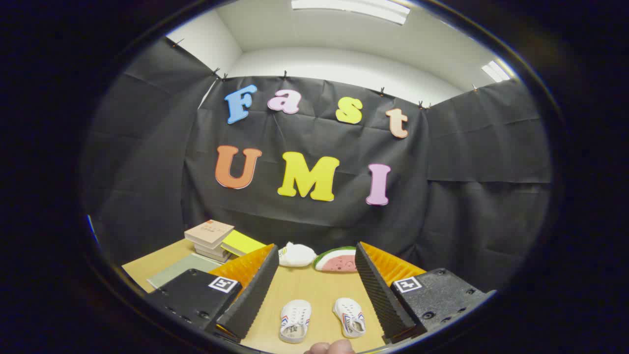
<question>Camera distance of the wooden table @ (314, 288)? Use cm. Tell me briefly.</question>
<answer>Close to 48.2 cm.</answer>
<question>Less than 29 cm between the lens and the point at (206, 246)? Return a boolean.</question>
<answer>false</answer>
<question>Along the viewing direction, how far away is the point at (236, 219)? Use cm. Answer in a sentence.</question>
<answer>That's 85.4 cm.</answer>
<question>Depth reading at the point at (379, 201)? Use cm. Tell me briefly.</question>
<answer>Depth: 92.6 cm.</answer>
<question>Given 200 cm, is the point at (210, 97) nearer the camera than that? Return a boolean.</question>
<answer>true</answer>
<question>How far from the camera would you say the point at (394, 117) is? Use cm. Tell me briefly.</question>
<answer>Somewhere near 94.6 cm.</answer>
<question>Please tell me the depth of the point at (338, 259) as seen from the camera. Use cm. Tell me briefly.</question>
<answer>About 63.4 cm from the camera.</answer>
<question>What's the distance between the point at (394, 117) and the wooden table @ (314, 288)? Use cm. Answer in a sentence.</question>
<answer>That's roughly 123.4 cm.</answer>
